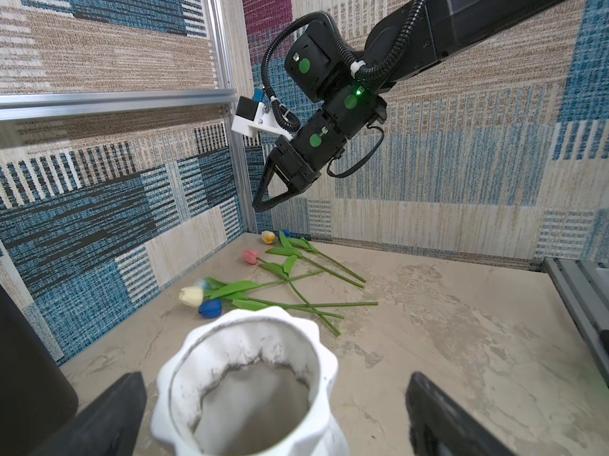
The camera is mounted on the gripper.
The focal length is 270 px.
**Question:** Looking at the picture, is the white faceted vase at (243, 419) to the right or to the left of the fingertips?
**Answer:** Left.

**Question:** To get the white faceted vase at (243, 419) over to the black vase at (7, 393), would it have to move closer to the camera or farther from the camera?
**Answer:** Farther.

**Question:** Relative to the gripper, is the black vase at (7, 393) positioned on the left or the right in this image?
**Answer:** Left.

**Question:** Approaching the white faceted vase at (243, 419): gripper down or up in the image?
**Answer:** Down.

